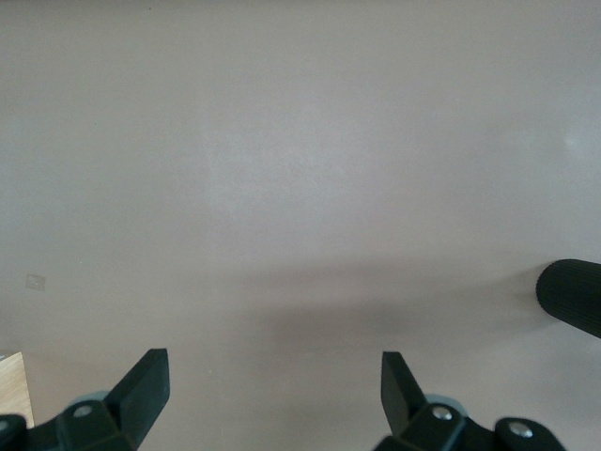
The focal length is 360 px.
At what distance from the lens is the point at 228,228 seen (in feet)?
1.822

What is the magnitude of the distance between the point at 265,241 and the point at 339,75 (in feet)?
0.894

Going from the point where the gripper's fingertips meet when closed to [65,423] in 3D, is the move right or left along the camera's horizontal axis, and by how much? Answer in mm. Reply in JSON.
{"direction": "left", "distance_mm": 55}

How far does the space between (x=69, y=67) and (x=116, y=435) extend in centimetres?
62.1

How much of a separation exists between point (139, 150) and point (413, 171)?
41.7 cm

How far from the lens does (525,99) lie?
54.4cm

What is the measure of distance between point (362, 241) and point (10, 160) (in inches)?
21.69

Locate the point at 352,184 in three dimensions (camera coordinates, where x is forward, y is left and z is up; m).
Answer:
(0.551, -0.075, 0.064)

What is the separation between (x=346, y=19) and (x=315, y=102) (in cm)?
13.1

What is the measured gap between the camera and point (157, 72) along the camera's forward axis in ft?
1.781

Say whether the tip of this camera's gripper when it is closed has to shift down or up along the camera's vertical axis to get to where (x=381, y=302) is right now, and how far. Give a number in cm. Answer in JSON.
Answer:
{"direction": "down", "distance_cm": 5.6}

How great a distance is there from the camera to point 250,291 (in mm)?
560

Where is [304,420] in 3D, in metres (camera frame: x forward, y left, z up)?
(0.571, -0.003, -0.306)

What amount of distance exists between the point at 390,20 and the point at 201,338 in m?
0.563

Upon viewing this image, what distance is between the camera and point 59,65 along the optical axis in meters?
0.542

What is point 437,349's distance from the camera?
1.852 ft

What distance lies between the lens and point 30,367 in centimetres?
56.7

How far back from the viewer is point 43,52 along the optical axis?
21.32 inches

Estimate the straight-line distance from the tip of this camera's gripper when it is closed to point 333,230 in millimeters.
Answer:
399

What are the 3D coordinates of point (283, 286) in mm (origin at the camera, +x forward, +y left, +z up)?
(560, 30, -91)

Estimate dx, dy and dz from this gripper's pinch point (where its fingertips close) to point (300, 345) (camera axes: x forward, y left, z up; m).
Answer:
(0.401, -0.008, -0.124)

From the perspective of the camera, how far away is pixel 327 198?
553 millimetres
